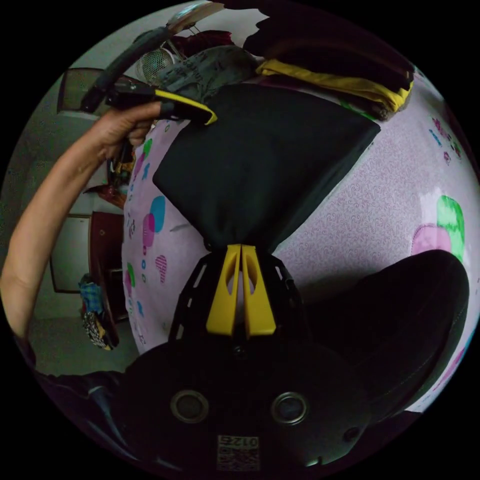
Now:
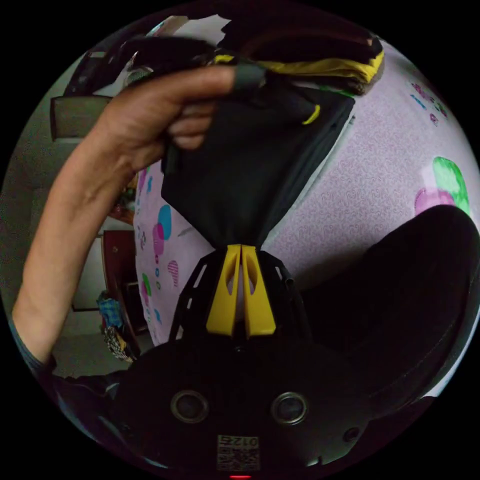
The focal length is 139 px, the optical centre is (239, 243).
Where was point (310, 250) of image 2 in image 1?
[307, 267]
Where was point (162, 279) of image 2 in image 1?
[148, 272]
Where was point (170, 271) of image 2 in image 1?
[157, 265]
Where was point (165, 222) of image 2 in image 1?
[157, 214]
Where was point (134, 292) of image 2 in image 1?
[116, 280]
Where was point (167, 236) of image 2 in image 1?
[158, 229]
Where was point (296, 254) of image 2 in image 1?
[293, 270]
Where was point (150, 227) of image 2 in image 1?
[141, 216]
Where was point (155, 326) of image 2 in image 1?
[136, 318]
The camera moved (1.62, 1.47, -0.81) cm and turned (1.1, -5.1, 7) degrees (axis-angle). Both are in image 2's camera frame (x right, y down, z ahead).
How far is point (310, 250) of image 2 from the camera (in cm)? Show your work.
In image 1: (307, 267)
Lens distortion: too large to triangulate
Depth by eye ≈ 17.4 cm
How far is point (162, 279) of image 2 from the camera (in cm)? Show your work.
In image 1: (148, 272)
Lens distortion: too large to triangulate
Depth by eye ≈ 45.7 cm
